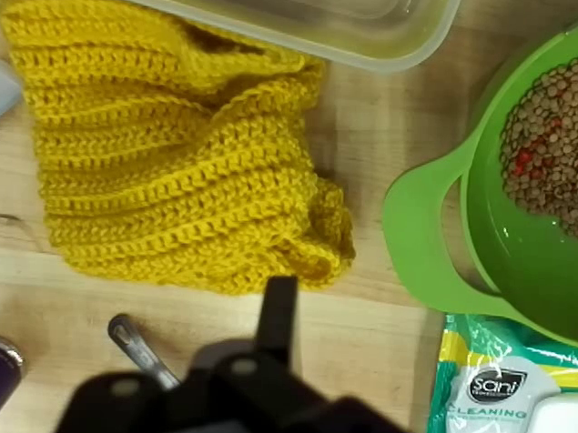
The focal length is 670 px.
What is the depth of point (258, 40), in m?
0.32
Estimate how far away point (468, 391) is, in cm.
43.2
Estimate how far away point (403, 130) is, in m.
0.40
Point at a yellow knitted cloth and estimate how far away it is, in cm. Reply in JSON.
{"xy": [191, 205], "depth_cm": 34.1}
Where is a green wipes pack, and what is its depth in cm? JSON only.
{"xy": [534, 393], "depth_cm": 42.6}
